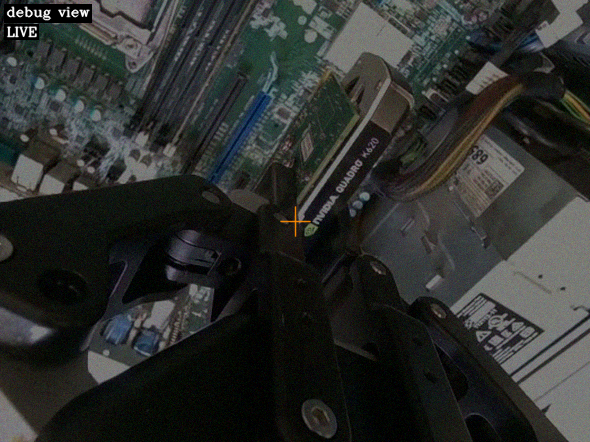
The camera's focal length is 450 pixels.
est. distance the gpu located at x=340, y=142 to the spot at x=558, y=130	22.3 centimeters
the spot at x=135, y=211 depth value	8.9 centimeters
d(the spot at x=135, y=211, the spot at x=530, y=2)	31.2 centimeters
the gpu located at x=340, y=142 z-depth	13.3 centimeters
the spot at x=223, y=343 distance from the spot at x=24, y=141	32.3 centimeters
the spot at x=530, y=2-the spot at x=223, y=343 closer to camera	the spot at x=223, y=343
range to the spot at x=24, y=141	32.6 centimeters
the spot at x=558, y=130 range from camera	28.8 centimeters
